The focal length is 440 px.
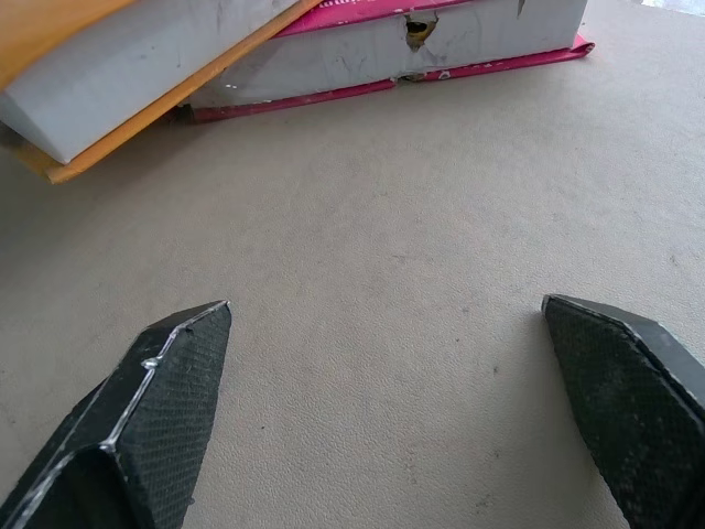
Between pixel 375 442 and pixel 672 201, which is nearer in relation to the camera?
pixel 375 442

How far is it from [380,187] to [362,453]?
3.33 inches

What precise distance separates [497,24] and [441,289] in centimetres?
11.9

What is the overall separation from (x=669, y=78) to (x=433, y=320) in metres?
0.144

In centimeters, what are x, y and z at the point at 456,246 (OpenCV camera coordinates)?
(3.1, -0.5, 12.2)

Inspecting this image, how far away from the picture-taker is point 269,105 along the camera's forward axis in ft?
0.608

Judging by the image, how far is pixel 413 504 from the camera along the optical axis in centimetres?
8.1

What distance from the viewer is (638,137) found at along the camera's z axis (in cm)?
14.3

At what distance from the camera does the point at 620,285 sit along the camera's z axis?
0.351 ft

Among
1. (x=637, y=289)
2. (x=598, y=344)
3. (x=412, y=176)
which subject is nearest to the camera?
(x=598, y=344)

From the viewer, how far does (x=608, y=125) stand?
0.149m

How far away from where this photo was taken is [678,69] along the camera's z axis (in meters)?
0.167

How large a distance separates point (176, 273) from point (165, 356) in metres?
0.055

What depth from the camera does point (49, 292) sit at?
122 mm

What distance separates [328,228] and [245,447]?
6.8 cm

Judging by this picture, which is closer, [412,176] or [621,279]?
[621,279]

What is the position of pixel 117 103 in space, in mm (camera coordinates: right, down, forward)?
(-69, -49, 130)

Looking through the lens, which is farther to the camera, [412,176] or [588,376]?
[412,176]

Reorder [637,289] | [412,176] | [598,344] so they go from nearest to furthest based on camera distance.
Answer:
[598,344], [637,289], [412,176]

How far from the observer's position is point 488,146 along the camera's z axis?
0.150m

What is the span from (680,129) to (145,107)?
0.175m

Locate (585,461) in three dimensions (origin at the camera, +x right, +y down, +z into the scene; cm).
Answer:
(4.6, 3.8, 8.3)

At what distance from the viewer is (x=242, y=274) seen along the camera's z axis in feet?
0.378
